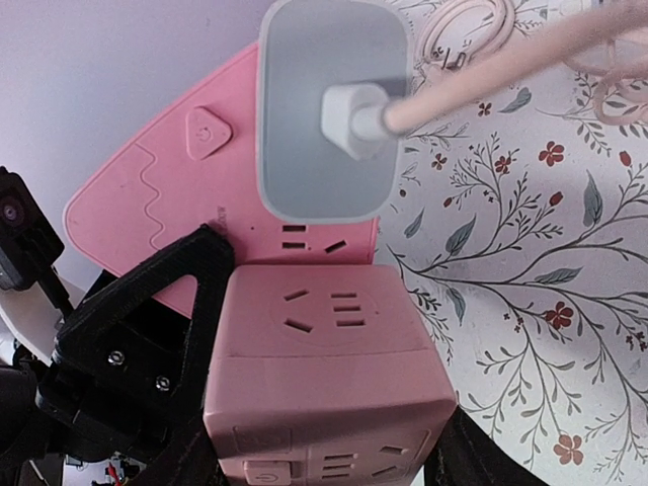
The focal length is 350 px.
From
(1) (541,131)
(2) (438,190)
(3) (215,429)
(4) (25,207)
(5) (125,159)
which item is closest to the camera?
(3) (215,429)

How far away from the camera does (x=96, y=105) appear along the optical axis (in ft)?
1.724

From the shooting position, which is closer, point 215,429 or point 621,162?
point 215,429

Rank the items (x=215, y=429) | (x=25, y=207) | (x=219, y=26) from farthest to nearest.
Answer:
(x=219, y=26) → (x=25, y=207) → (x=215, y=429)

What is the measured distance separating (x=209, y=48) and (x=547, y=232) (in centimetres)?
70.0

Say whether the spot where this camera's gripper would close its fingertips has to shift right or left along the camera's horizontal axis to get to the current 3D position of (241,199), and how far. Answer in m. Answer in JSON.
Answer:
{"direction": "left", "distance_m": 0.028}

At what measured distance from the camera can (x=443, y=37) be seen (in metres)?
0.269

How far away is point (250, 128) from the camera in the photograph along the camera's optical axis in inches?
3.74

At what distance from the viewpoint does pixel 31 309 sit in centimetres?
11.9

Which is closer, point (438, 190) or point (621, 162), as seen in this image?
point (621, 162)

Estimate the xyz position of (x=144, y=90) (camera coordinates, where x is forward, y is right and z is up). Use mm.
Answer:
(569, -356, 294)

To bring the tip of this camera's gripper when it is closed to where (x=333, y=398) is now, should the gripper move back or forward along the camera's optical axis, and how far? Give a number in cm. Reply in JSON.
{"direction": "back", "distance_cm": 2.4}

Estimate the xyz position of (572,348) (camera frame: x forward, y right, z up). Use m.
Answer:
(0.143, 0.129, -0.056)

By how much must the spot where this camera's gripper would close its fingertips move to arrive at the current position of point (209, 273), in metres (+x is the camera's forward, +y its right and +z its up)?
(0.017, -0.040, 0.041)

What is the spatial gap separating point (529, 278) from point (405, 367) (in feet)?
0.451

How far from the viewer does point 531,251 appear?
177mm

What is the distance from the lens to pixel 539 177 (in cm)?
17.9

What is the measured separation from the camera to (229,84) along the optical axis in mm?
88

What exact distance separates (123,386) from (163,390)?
17 mm

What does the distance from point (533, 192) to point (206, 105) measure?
7.28 inches

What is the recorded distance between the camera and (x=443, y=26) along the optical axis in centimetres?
27.0

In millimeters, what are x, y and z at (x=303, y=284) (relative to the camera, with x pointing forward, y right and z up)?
(107, -7, -13)

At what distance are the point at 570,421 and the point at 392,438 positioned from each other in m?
0.133

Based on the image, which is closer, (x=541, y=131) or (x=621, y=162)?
(x=621, y=162)

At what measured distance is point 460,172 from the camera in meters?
0.233

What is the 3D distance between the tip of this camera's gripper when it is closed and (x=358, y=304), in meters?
0.035

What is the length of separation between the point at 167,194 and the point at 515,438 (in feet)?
0.685
